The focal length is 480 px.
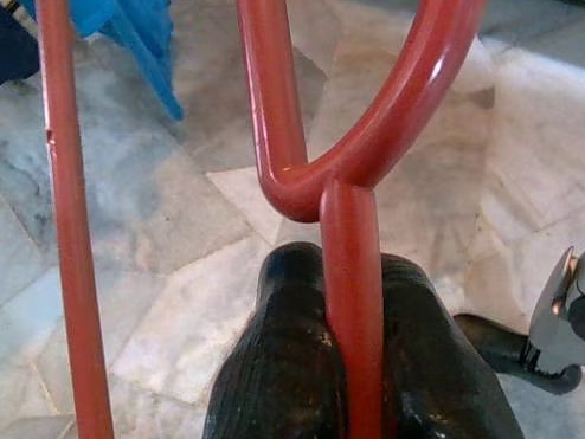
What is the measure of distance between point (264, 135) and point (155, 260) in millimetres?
788

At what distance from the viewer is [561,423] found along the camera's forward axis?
65.6 centimetres

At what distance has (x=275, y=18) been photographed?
3.21 inches

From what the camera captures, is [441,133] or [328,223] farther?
[441,133]

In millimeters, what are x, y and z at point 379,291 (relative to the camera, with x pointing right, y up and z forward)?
(12, -10, 65)

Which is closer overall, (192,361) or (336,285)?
(336,285)

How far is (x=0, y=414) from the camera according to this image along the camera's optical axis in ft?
2.445

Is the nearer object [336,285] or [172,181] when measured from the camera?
[336,285]

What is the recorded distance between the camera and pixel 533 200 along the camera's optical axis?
79.6cm

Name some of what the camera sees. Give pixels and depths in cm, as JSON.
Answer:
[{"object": "red stem", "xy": [352, 228], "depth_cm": 6.3}]

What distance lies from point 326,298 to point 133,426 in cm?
75.9

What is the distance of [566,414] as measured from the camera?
66.1 centimetres

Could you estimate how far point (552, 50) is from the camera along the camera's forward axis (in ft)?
2.995

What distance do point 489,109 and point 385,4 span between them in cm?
31.6

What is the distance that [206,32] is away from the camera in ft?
3.324

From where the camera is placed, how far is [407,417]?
56 mm

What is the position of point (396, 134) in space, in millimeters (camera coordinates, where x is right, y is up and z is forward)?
(13, 11, 61)

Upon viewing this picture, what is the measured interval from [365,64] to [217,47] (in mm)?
305
